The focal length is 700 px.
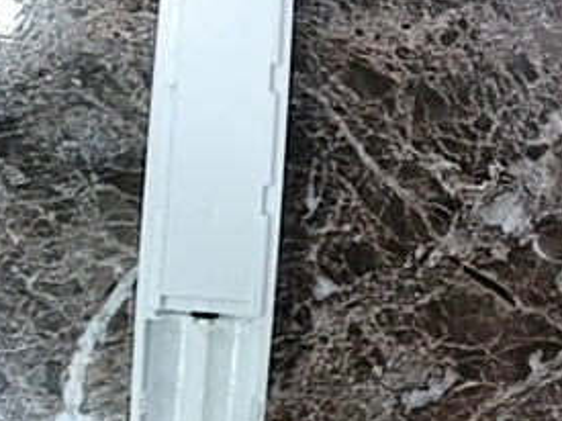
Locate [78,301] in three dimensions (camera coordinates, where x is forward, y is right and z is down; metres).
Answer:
(0.163, -0.049, 0.022)

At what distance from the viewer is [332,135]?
0.566 ft

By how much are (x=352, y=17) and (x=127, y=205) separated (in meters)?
0.074

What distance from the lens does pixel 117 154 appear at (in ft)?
0.548

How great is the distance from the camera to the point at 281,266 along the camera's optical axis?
16.9 cm

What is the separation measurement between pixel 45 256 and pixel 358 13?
0.099 meters

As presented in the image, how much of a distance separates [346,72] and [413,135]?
0.075 ft

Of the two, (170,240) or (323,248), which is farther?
(323,248)

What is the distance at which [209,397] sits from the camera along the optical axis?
0.477 ft

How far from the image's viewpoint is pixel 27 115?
166mm

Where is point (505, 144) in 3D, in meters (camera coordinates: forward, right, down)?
(0.177, 0.058, -0.018)

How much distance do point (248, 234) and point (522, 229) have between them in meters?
0.076

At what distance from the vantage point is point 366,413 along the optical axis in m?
0.168

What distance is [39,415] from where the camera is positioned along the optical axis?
0.525ft

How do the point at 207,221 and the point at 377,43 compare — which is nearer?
the point at 207,221

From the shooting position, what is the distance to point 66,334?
0.162m

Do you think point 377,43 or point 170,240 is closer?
point 170,240

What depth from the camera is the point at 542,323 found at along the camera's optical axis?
0.572 ft

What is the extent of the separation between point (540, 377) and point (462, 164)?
5.9 centimetres

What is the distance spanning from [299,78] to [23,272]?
0.083 meters

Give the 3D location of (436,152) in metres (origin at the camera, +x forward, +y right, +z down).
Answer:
(0.175, 0.039, -0.015)
